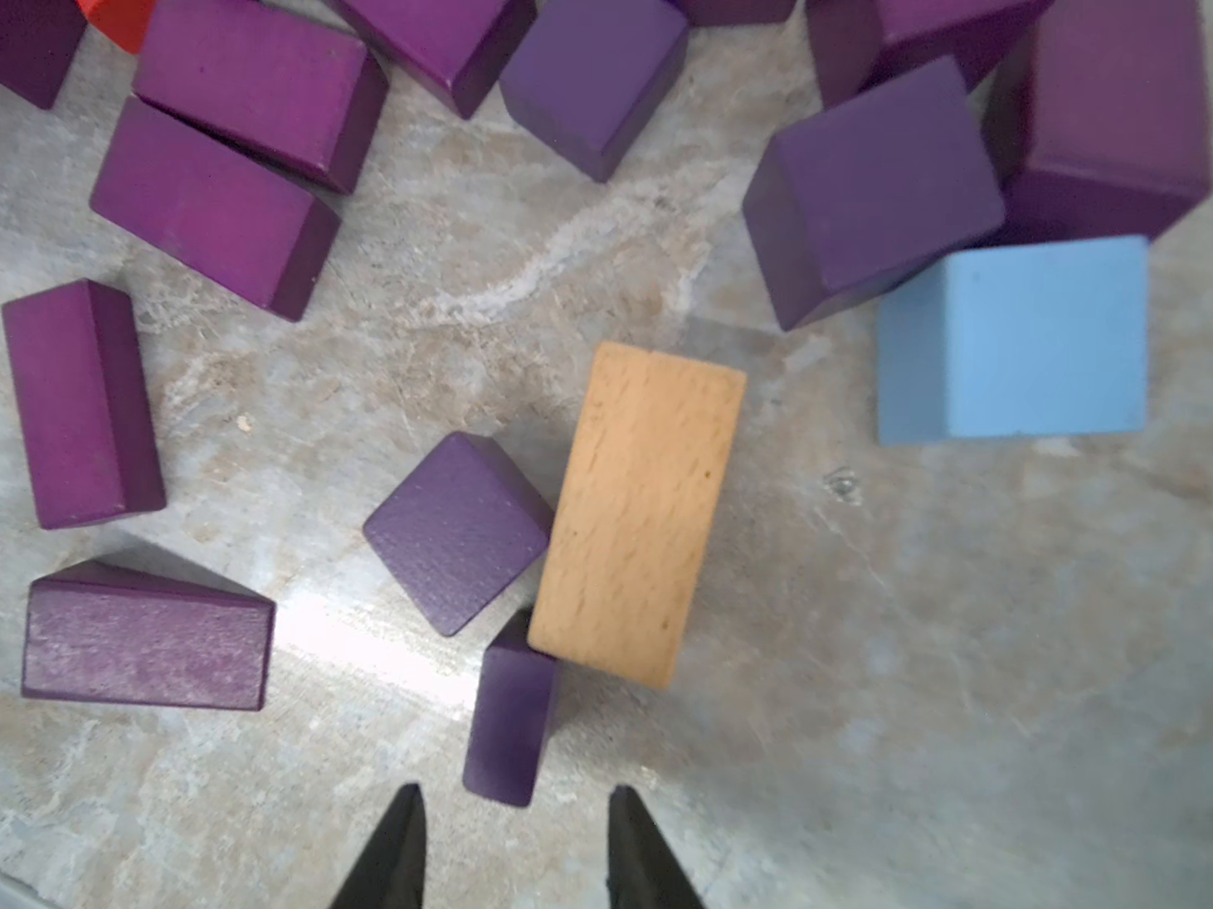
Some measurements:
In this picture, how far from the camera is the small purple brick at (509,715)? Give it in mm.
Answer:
About 132 mm.
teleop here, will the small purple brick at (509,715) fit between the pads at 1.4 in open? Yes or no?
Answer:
Yes.
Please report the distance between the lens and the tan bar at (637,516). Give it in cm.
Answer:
About 12.8 cm.
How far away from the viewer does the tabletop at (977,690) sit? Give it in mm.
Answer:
About 147 mm.
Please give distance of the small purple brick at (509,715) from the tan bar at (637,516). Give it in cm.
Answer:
About 5.3 cm.
